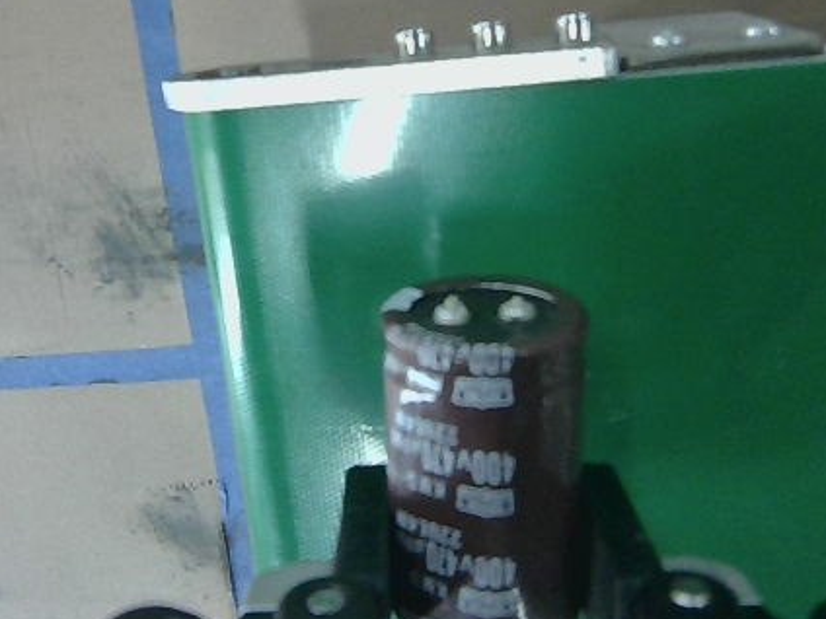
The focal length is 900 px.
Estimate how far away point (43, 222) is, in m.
0.250
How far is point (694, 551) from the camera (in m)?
0.178
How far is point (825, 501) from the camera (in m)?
0.173
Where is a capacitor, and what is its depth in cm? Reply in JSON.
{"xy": [484, 368], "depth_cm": 11.9}
